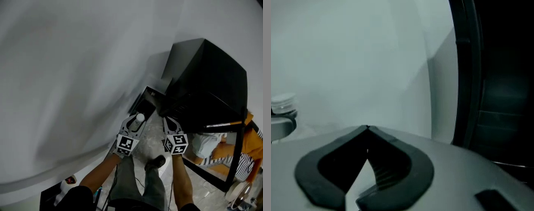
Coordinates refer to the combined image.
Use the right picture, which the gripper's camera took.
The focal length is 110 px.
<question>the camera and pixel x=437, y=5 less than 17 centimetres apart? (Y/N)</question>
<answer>N</answer>
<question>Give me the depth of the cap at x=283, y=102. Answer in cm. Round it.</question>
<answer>About 10 centimetres</answer>
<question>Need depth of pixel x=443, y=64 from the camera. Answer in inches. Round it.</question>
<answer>About 21 inches</answer>
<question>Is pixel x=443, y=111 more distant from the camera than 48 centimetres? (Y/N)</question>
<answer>Y</answer>
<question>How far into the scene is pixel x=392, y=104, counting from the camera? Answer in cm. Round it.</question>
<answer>About 59 centimetres</answer>
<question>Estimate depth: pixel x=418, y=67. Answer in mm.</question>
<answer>About 527 millimetres</answer>
